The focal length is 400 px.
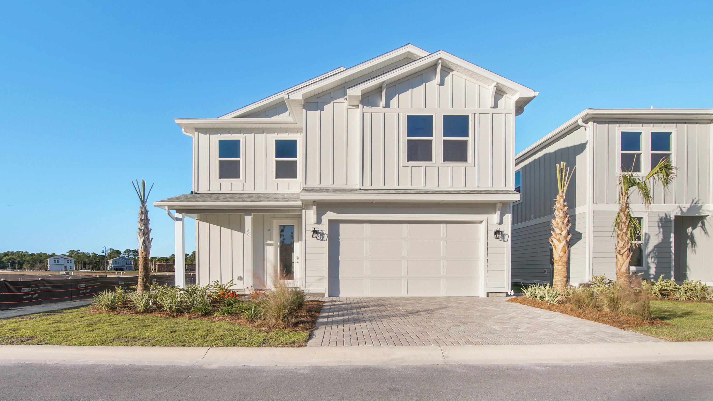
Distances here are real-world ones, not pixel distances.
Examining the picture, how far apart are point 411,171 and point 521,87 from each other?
3873mm

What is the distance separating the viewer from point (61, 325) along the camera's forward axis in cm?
737

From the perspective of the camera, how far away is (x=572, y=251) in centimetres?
1323

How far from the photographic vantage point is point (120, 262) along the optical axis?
65875mm

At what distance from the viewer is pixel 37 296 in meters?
10.9

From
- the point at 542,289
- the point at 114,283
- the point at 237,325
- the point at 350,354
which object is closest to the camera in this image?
the point at 350,354

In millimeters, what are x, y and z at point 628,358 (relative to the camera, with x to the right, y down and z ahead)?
(3985, 2321, 5820)

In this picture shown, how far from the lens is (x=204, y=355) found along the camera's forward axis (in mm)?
5699

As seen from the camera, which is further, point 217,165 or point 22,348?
point 217,165

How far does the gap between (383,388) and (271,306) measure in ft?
10.3

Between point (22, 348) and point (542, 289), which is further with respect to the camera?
point (542, 289)

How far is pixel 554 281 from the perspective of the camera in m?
10.7

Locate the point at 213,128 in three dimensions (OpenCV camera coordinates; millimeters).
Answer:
(-4583, -2325, 12758)

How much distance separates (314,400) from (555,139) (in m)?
13.7

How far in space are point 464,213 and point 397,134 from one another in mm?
2957

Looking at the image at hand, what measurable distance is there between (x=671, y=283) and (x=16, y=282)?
59.3ft

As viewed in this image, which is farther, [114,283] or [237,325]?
[114,283]

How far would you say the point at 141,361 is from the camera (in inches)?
220

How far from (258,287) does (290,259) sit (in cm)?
144

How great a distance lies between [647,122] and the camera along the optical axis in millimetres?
12711

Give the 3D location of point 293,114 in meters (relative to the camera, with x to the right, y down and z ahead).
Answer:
(-1.92, -2.60, 12.05)

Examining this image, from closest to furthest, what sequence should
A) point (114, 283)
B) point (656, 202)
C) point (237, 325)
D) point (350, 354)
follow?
point (350, 354) < point (237, 325) < point (656, 202) < point (114, 283)

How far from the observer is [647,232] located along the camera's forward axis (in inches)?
494
